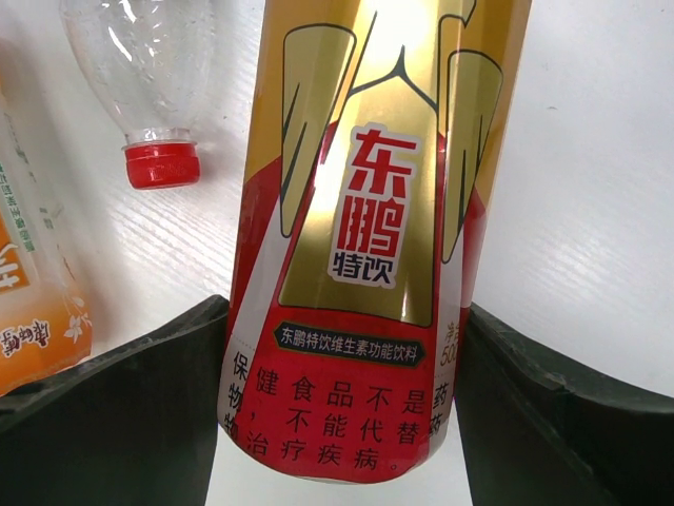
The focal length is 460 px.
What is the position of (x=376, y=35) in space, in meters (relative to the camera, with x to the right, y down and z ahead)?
(0.008, -0.044, 0.091)

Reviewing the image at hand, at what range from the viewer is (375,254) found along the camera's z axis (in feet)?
0.333

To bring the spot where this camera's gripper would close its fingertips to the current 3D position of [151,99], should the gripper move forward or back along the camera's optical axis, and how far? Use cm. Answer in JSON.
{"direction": "forward", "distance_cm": 5.7}

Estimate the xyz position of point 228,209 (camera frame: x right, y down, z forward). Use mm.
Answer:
(-59, -24, 250)

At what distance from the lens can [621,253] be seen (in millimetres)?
251

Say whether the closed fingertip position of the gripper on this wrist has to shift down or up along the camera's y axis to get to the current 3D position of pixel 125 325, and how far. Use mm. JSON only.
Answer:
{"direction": "down", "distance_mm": 23}

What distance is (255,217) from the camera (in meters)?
0.109

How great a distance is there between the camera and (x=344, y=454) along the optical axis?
0.114 meters

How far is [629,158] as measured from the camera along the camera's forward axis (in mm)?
244

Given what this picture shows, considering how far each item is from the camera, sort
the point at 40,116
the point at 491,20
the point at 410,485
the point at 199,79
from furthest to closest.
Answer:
1. the point at 410,485
2. the point at 40,116
3. the point at 199,79
4. the point at 491,20

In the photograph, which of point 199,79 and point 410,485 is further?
point 410,485

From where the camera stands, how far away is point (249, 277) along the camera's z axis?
110 mm

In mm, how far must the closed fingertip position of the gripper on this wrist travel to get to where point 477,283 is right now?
130

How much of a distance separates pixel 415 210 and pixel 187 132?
15.6 centimetres

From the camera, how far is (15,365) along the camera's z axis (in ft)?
0.658

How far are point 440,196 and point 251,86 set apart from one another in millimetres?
174

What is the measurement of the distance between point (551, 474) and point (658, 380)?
0.246m

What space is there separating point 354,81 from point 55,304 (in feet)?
0.626

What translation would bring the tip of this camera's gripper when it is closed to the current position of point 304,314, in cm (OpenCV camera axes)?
(-0.8, -0.3, -4.4)

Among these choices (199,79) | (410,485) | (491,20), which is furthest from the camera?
(410,485)

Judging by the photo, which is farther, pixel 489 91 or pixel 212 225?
pixel 212 225

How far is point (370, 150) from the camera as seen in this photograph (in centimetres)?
9.6

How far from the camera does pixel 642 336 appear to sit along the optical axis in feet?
0.844

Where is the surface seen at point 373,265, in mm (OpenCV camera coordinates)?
(8, 3, 102)

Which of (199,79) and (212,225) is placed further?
(212,225)

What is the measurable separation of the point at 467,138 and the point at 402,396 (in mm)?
63

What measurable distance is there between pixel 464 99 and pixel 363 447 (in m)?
0.086
